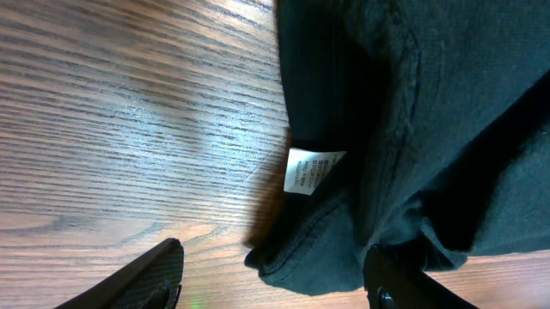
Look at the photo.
gripper-frame offset to the black fabric at (x=417, y=81) - right: 4.3 centimetres; up: 5.5 centimetres; forward: 1.4 centimetres
